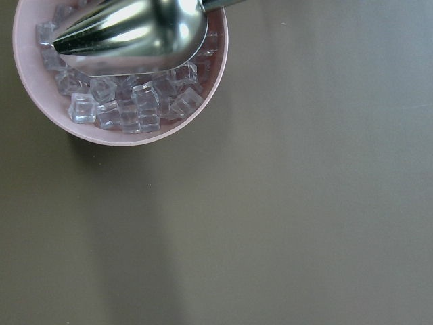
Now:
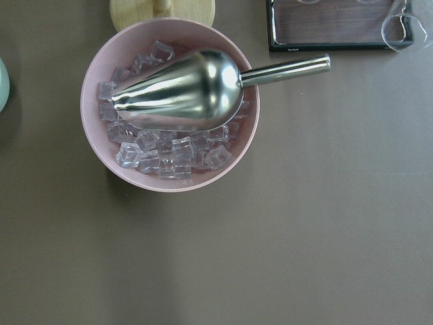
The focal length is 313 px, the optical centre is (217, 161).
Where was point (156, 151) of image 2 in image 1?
[115, 101]
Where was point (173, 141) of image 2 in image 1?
[133, 89]
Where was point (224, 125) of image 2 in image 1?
[189, 63]
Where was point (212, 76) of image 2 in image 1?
[165, 1]
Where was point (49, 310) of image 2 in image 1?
[25, 285]
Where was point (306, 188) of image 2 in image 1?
[295, 133]
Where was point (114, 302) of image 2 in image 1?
[93, 272]
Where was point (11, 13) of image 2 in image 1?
out of view
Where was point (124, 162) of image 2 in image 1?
[77, 117]
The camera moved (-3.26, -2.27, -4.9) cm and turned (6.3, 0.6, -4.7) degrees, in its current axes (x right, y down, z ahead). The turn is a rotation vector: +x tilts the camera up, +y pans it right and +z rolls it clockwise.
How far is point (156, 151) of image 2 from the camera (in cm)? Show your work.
In image 1: (115, 101)
Lens distortion: small
Corrected for the turn = (115, 101) rotated by (-6.3, -0.6, 4.7) degrees = (117, 128)
Disparity in x = 117 − 156 = -39 px
Pixels from centre = 117 − 217 = -100 px
Depth = (focal length × move right − pixels from centre × move ahead) / disparity = (313 × (-3.26) − (-100) × (-4.9)) / (-39) = (-1020.38 − 490) / (-39) = -1510.38 / (-39) = 38.7 cm
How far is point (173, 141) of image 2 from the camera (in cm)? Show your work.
In image 1: (133, 89)
Lens distortion: small
Corrected for the turn = (133, 89) rotated by (-6.3, -0.6, 4.7) degrees = (136, 118)
Disparity in x = 136 − 173 = -37 px
Pixels from centre = 136 − 217 = -81 px
Depth = (focal length × move right − pixels from centre × move ahead) / disparity = (313 × (-3.26) − (-81) × (-4.9)) / (-37) = (-1020.38 − 396.9) / (-37) = -1417.28 / (-37) = 38.3 cm
